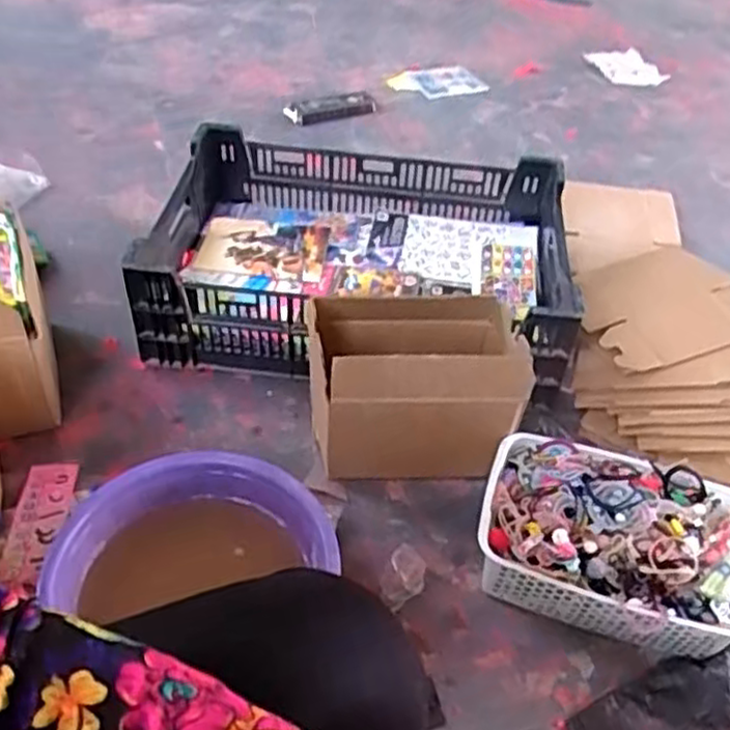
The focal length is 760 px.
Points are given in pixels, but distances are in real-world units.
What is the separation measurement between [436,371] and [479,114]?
1015mm

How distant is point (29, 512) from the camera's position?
0.936 meters

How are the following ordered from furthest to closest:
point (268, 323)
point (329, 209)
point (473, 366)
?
point (329, 209), point (268, 323), point (473, 366)

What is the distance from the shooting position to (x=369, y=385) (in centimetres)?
85.0

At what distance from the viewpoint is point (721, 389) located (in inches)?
38.35

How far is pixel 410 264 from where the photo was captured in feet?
3.921

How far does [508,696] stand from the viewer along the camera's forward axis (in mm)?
797

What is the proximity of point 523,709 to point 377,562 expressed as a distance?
21.9 centimetres

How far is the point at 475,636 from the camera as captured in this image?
0.841 m

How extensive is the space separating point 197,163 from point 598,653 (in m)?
0.908

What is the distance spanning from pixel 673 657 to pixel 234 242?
2.782 ft

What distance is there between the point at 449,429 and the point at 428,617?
21.4 cm

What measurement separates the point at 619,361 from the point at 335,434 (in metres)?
0.418

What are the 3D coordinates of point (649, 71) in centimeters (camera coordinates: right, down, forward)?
(72.0, -74.4, 191.5)

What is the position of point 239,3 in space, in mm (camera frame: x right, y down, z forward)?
(-358, -1025, 2148)

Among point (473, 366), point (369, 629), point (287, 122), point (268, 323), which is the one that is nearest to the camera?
point (369, 629)

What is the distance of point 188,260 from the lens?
3.944 ft

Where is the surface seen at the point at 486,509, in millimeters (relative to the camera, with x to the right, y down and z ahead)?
(138, 164, 860)

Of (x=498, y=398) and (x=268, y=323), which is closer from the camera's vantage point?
(x=498, y=398)

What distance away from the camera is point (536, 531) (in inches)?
32.18

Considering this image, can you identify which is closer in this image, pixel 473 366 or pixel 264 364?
pixel 473 366

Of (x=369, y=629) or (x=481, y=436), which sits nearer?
(x=369, y=629)

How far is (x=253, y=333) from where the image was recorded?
3.454ft
